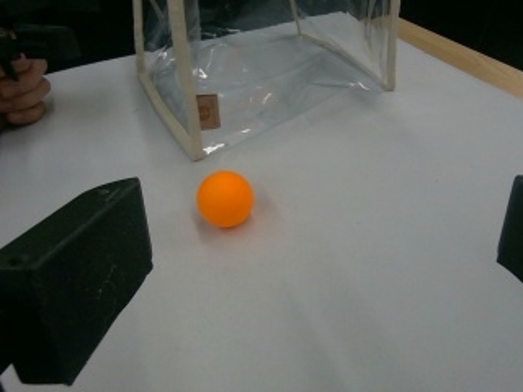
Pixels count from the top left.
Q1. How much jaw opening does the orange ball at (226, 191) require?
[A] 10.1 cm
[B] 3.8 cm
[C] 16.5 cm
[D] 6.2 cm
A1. B

